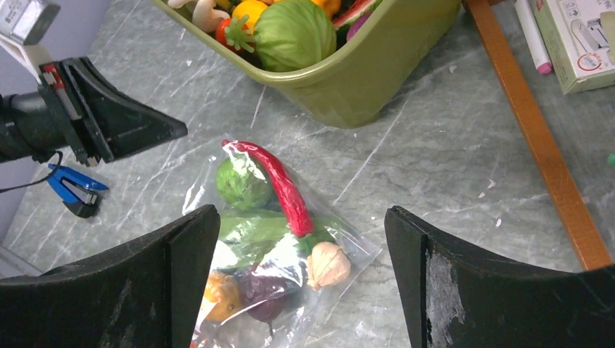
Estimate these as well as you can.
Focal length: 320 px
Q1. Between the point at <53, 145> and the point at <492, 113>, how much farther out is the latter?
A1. Approximately 0.053 m.

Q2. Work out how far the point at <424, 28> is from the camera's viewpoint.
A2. Roughly 0.314 m from the viewpoint.

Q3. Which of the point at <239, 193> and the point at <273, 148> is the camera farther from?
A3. I think the point at <273, 148>.

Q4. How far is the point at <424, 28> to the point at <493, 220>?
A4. Close to 0.207 m.

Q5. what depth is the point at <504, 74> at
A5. Depth: 0.333 m.

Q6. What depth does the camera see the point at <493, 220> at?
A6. The camera is 0.321 m from the point at <493, 220>.

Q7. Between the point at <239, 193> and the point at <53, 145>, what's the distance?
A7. Straight line: 0.184 m.

